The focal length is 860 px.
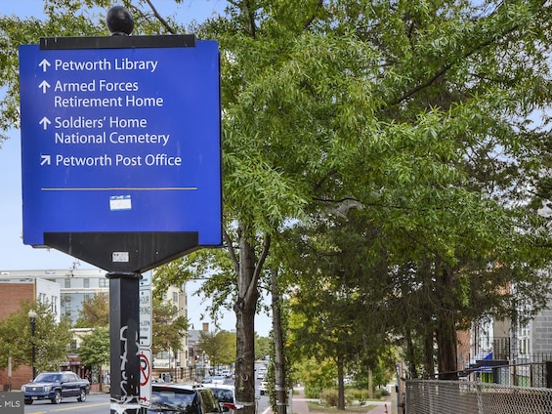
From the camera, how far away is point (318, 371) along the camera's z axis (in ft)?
172

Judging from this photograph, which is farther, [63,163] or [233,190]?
[233,190]

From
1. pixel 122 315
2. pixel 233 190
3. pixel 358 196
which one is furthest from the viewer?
pixel 358 196

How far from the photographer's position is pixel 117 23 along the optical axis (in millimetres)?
5493

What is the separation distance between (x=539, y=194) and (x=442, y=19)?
4.02 m

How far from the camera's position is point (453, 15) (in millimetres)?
17449

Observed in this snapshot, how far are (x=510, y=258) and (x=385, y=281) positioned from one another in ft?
23.8

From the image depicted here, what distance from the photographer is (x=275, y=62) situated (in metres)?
14.4

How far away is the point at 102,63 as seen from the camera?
17.4 feet

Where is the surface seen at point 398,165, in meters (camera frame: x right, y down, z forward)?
(1.86, -0.63, 13.17)

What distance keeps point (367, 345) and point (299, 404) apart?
28904mm

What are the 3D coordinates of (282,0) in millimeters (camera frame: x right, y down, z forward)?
(121, -3660, 15275)

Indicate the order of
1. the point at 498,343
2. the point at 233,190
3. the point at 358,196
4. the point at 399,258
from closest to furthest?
the point at 233,190 → the point at 358,196 → the point at 399,258 → the point at 498,343

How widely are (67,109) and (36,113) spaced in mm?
213

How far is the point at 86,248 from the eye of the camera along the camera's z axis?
5269 millimetres

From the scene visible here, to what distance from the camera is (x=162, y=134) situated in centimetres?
528

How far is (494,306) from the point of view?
24593 mm

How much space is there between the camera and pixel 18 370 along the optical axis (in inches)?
3018

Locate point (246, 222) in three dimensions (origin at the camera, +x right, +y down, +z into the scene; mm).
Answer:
(-466, 241, 13716)

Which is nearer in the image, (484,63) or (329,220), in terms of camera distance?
(484,63)

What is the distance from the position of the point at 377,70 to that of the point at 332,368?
1395 inches

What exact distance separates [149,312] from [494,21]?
7.58 metres

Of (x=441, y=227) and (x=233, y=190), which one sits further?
(x=441, y=227)
